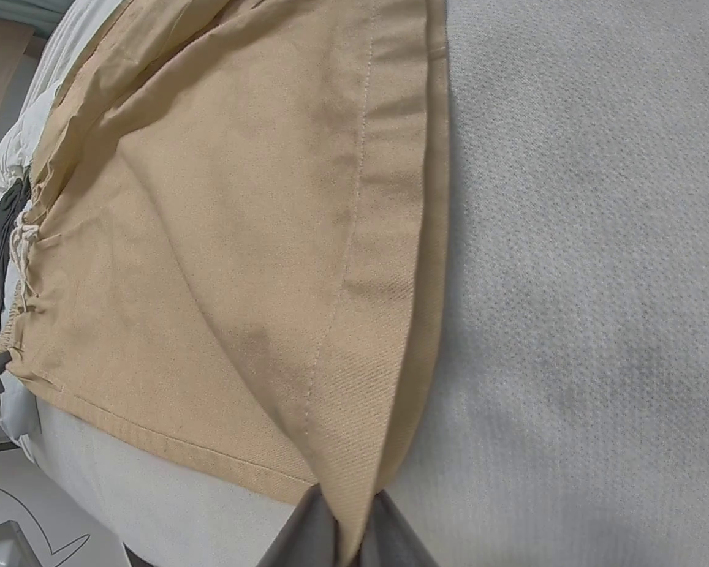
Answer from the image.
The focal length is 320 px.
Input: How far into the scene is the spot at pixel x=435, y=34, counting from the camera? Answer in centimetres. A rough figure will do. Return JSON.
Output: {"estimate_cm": 9}
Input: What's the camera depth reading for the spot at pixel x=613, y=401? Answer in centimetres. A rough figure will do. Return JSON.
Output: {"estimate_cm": 7}
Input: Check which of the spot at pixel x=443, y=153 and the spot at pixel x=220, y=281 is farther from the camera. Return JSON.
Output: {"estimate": "spot at pixel x=220, y=281"}
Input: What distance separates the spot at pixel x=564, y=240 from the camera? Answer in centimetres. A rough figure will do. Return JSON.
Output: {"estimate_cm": 8}
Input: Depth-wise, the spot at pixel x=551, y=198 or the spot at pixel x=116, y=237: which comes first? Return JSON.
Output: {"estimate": "spot at pixel x=551, y=198"}
